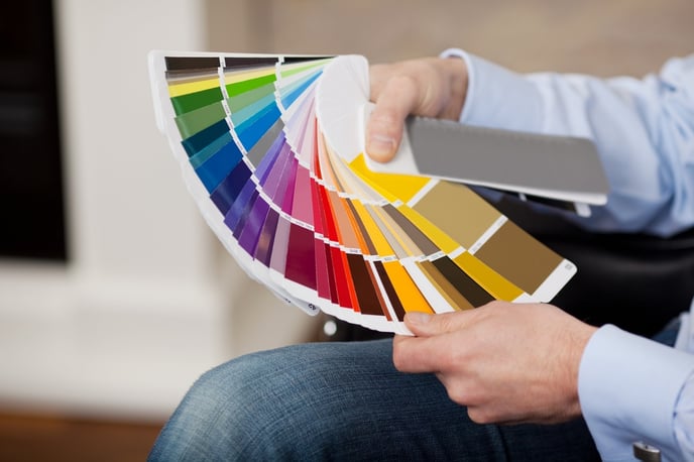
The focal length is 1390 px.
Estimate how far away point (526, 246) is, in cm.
113.4
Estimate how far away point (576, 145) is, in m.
1.25
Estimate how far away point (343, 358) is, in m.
1.19
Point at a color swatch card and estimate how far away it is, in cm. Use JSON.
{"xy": [334, 197], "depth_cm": 110.6}
